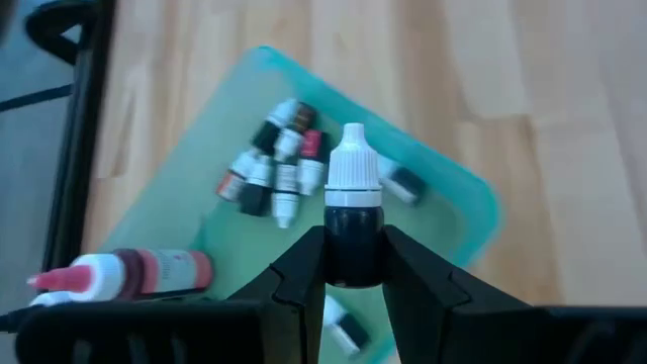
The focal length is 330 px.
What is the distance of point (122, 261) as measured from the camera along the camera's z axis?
0.196 m

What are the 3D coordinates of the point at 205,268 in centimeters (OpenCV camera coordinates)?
(-9.4, 6.5, 25.6)

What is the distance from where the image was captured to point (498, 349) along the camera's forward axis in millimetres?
44

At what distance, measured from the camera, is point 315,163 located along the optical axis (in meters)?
0.240

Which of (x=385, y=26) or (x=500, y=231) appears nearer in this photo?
(x=500, y=231)

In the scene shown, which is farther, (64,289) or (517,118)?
(517,118)

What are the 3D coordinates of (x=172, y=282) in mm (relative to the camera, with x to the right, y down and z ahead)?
(-105, 67, 223)

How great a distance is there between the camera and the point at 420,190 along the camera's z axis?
21.2cm

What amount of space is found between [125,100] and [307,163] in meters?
0.239

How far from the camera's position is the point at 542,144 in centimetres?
20.6

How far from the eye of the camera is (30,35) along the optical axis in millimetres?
373

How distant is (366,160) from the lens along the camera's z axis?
0.096 m

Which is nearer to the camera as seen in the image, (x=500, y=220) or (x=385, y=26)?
(x=500, y=220)

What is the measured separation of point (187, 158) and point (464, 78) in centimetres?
23.9

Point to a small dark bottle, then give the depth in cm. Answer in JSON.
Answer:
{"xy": [353, 228], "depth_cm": 9.2}

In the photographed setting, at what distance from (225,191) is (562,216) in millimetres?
229

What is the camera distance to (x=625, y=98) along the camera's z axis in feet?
0.645

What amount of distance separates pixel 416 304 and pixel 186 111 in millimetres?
303
